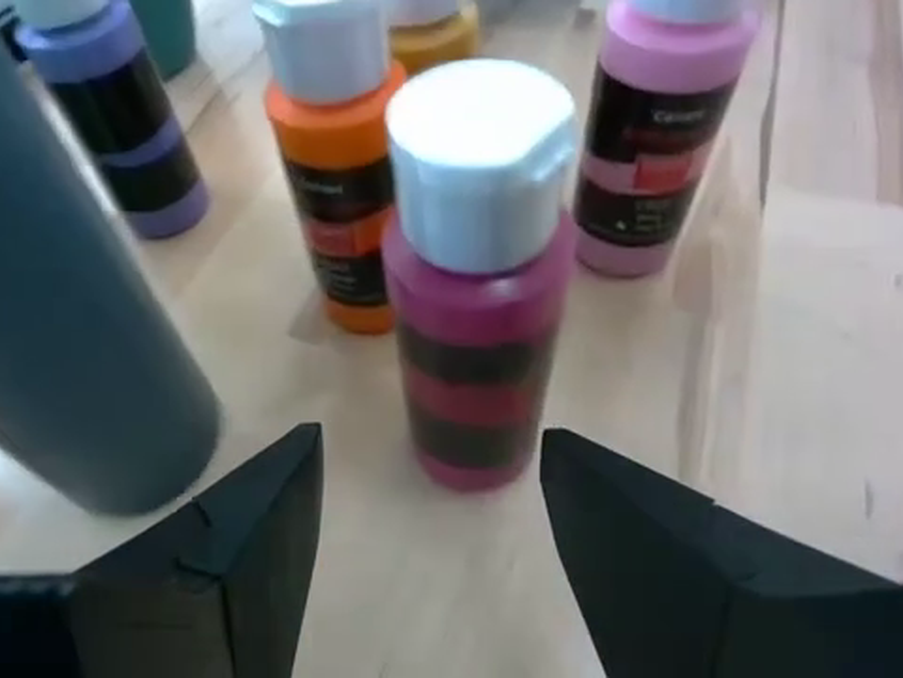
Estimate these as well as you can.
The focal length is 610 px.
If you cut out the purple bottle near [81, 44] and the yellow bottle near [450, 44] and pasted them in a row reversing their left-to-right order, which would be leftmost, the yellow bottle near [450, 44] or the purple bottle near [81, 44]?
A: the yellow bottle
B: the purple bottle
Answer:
A
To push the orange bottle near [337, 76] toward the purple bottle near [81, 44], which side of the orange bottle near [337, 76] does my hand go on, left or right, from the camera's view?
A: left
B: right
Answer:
B
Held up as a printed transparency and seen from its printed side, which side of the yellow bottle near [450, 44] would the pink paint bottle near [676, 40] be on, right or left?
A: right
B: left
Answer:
A
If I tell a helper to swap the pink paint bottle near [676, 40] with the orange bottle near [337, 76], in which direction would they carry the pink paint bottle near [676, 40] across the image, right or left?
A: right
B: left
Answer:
B
